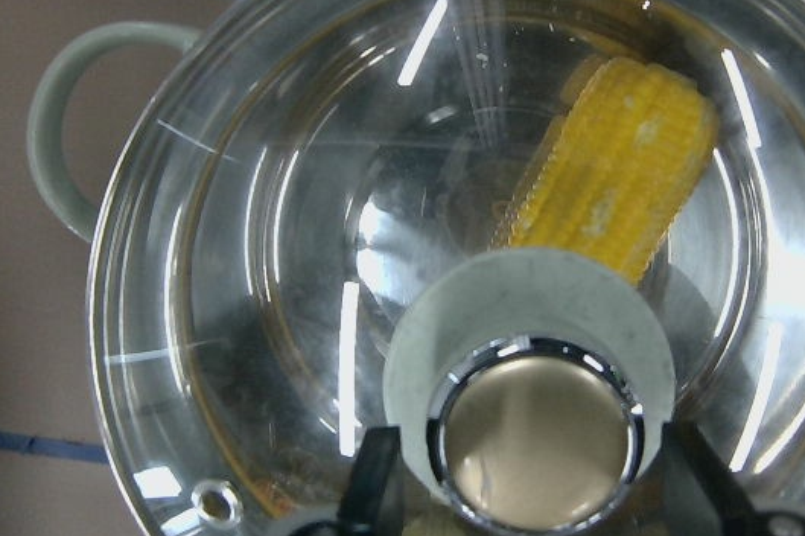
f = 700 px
Q: How far is the corn seen at (618,165) from the tool's pointing line, up or down, in the wrist camera image (centimetres)?
A: 6.5 cm up.
Q: from the fingertips, is the lid seen at (330,154) under 20 cm away
A: Yep.
Q: Need depth of the corn seen at (618,165) from the camera. In centimetres, please.
A: 23.3 cm.
Q: Is the corn seen at (618,165) leftward or rightward of the gripper?
A: Right.
